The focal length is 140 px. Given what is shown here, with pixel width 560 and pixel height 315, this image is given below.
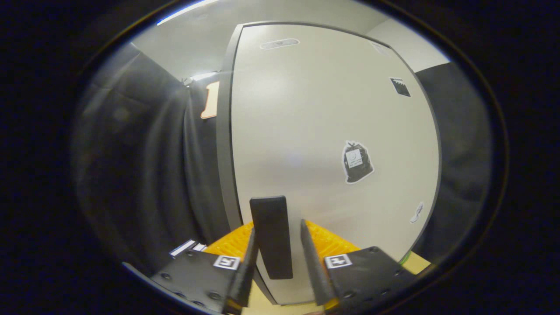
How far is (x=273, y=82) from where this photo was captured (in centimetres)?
14.1

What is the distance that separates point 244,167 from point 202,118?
2.729 feet

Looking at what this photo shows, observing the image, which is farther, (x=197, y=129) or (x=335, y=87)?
(x=197, y=129)

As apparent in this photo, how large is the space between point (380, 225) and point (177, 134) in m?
0.99

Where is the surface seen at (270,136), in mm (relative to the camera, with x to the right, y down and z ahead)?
(-14, -31, 143)

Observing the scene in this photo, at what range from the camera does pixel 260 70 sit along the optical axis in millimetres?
142

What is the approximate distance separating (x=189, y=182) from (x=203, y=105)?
57.3 cm

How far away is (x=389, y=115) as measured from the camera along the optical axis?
0.472 feet

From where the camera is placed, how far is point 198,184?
75.1 cm

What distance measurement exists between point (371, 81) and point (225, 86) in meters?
0.20

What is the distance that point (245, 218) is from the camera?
143 mm

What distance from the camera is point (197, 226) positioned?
0.73 m

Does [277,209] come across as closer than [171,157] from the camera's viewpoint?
Yes

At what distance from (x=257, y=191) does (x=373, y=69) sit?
0.866 feet

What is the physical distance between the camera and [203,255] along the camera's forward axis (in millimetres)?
58

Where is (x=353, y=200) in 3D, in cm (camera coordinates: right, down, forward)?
(8.2, 5.0, 14.8)

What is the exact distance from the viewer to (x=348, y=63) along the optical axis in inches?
5.59

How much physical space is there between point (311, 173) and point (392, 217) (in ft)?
0.51

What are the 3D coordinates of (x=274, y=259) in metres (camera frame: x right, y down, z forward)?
(-0.009, 0.114, 0.116)

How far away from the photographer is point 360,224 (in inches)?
5.89

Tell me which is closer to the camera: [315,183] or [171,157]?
[315,183]
